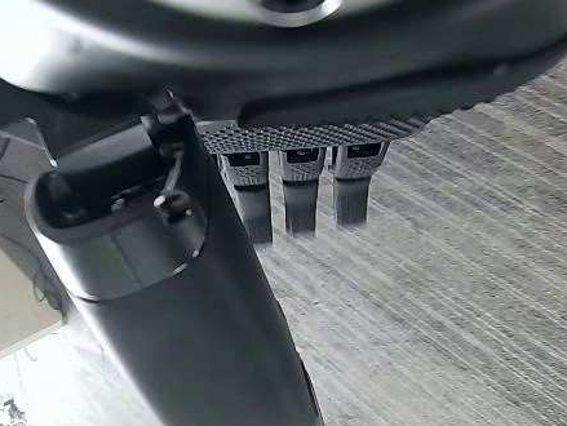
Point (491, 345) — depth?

66.1 cm

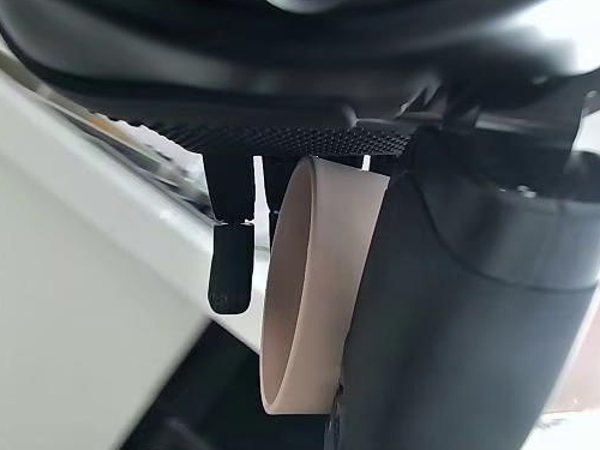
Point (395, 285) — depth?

7.0 cm

